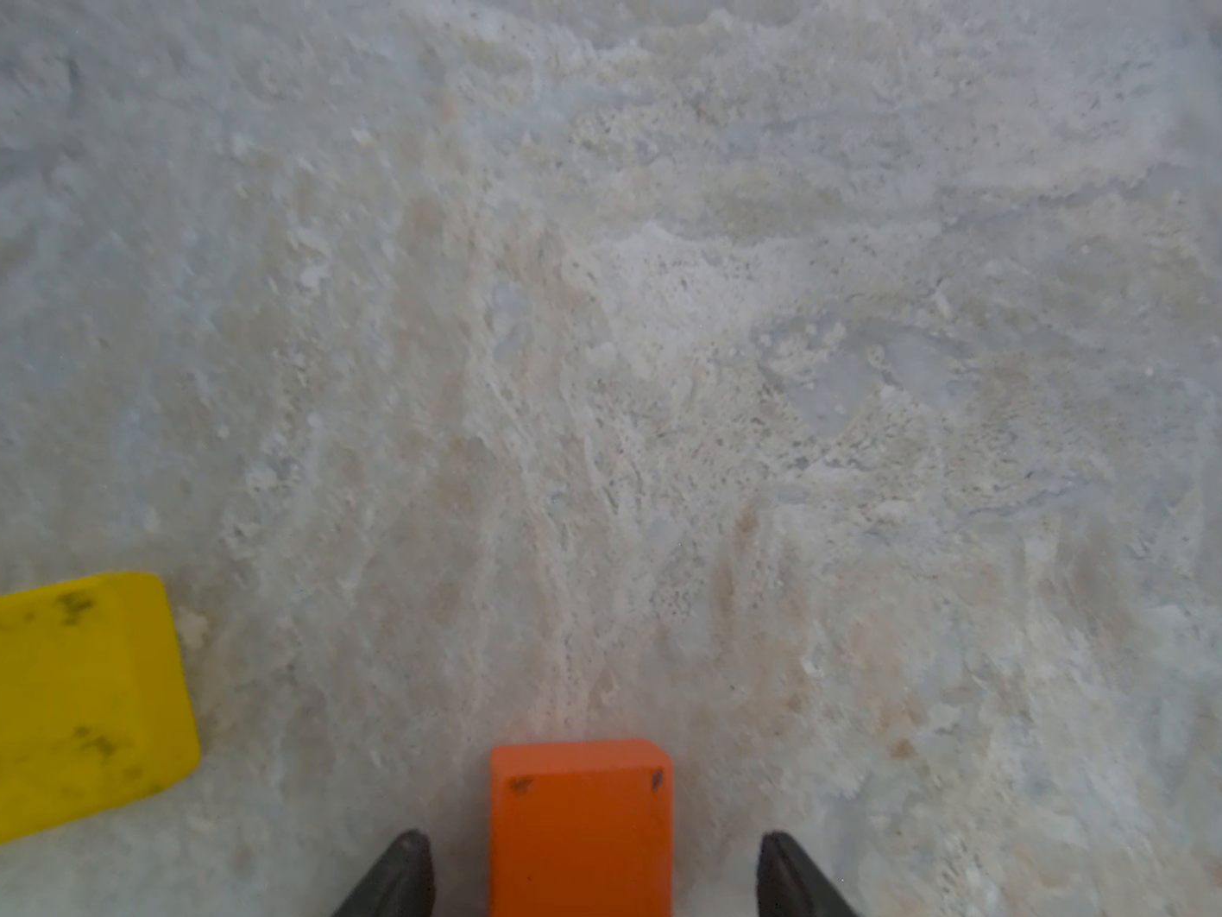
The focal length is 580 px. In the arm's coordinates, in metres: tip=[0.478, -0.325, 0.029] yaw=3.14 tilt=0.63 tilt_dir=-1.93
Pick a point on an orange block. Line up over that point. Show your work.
Orange block: at (580, 897)
Going straight down, the gripper lands at: (598, 855)
Offset right in the image ≈ -0.004 m
Offset up in the image ≈ -0.004 m
Image right, in the arm's axes = (cos(yaw), sin(yaw)) = (cos(3.14), sin(3.14)) = (-1.000, 0.002)
Image up, in the arm's axes = (-sin(yaw), cos(yaw)) = (-0.002, -1.000)
Move = offset right × image right + offset up × image up = -0.004 × (-1.000, 0.002) + (-0.004) × (-0.002, -1.000) = (0.004, 0.004) m
Goal = tip + move = (0.478, -0.325) + (0.004, 0.004) = (0.482, -0.321) m
Distance to move = √(0.004² + 0.004²) = 0.006 m
Lined up already (within 0.02 m)? 0.006 < 0.02, so yes
